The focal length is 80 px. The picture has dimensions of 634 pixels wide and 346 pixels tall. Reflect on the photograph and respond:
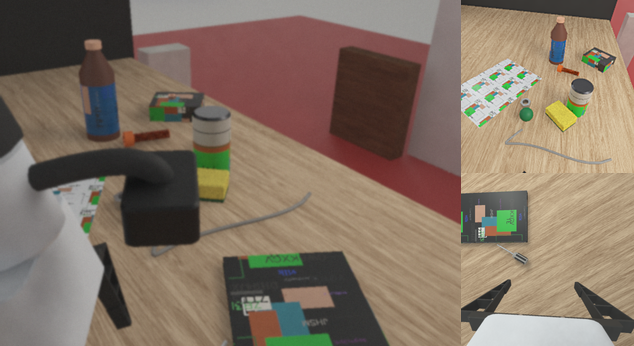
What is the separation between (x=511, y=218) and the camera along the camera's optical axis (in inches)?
9.79

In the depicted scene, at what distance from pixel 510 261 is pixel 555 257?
152 mm

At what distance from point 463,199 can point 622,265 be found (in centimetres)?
56.1

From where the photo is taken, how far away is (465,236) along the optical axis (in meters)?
0.236

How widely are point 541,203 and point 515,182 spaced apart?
112 millimetres

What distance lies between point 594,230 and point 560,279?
192 mm

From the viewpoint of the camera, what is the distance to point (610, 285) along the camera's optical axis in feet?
0.931

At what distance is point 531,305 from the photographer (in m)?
0.263

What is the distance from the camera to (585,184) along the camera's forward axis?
0.279 metres

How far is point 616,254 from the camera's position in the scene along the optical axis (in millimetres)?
286

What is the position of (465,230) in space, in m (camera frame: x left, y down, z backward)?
(0.274, -0.095, -0.236)

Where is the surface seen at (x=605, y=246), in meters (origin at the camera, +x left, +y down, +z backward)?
(-0.181, -0.043, -0.283)

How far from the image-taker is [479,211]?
240mm

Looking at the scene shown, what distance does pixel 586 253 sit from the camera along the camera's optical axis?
0.278 m

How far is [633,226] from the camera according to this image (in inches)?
11.42

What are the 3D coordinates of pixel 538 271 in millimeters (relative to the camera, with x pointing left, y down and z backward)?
(34, 41, -266)
